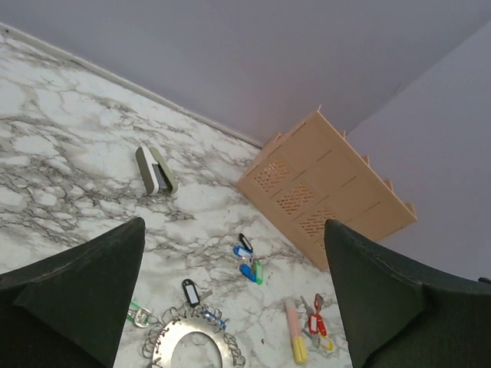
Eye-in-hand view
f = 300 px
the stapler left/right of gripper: left
